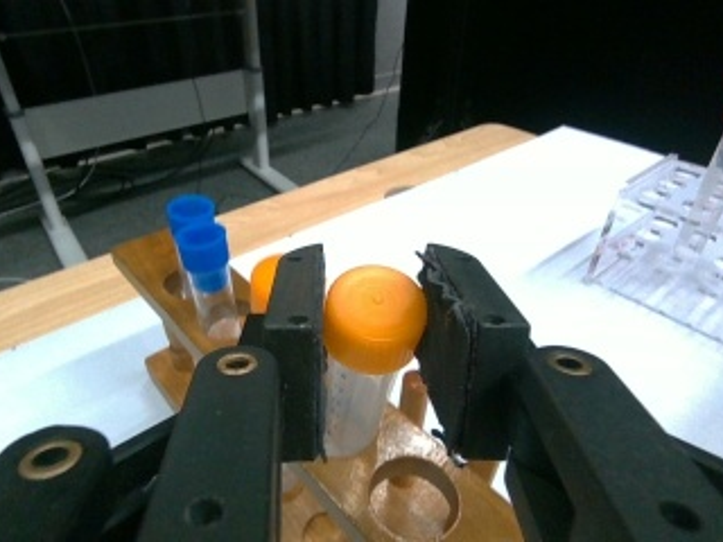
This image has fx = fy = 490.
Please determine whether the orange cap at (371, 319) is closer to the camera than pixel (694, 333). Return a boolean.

True

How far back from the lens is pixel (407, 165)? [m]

Looks like 0.550 m.

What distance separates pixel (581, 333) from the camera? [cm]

Estimated at 31.0 cm.

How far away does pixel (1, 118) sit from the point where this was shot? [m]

Approximately 1.677 m.

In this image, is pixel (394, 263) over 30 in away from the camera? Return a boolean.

False

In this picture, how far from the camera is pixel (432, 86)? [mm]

Depth: 1480 mm.

